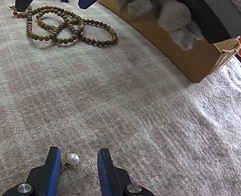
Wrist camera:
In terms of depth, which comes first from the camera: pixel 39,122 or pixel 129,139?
pixel 39,122
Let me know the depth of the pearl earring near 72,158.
0.118 m
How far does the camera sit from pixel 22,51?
0.174 m
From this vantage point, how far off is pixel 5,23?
0.199 m
